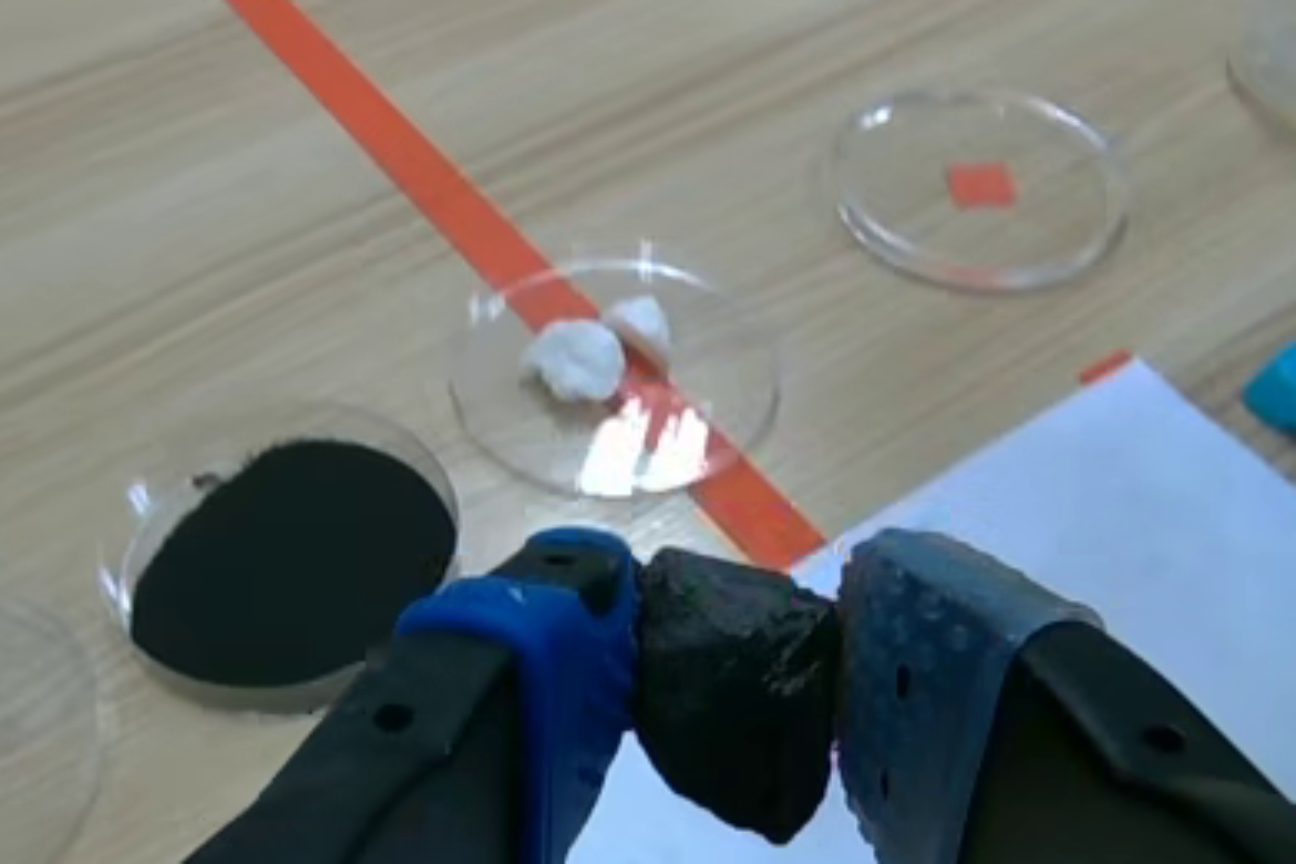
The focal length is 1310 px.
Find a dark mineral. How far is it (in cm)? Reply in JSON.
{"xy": [736, 646], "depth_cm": 14.3}
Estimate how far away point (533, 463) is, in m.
0.350
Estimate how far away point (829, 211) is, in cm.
40.9
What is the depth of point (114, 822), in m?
0.292
